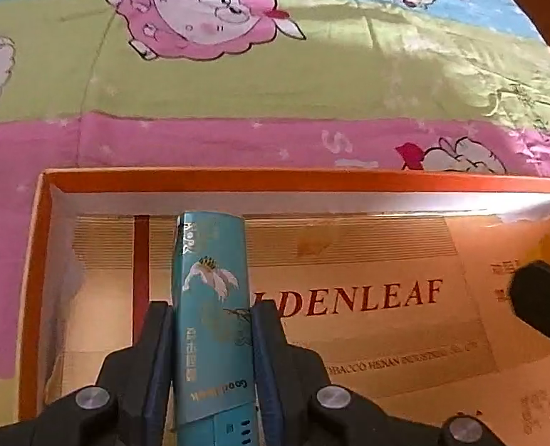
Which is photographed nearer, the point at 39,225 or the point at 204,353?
the point at 204,353

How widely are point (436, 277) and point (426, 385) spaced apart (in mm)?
53

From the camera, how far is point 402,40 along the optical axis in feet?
0.95

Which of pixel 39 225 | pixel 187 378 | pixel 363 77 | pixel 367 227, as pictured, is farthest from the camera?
pixel 363 77

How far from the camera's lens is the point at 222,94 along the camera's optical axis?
0.23 meters

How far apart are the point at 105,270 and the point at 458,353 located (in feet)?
0.51

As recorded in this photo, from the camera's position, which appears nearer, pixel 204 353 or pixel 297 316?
pixel 204 353

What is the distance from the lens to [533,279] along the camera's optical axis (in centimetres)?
11.6

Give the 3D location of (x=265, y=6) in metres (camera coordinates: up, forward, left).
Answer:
(0.152, 0.281, 0.003)

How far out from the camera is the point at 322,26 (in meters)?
0.28

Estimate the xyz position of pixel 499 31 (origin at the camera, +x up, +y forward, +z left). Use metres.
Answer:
(0.178, 0.353, -0.222)

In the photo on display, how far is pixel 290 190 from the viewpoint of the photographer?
180 mm

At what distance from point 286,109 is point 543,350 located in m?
0.19

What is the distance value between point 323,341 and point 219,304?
6.3 cm

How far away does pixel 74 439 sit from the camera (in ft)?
0.21

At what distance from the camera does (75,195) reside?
0.16 meters

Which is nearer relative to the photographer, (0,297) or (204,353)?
(204,353)

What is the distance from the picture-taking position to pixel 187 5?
10.51 inches

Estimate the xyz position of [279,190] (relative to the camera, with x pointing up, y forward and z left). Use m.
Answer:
(0.013, 0.178, -0.002)

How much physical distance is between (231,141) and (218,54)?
0.07m

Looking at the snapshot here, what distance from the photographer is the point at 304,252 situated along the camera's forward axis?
7.42 inches

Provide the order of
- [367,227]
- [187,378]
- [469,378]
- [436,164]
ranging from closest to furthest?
[187,378] < [469,378] < [367,227] < [436,164]

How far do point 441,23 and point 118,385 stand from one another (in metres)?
0.36
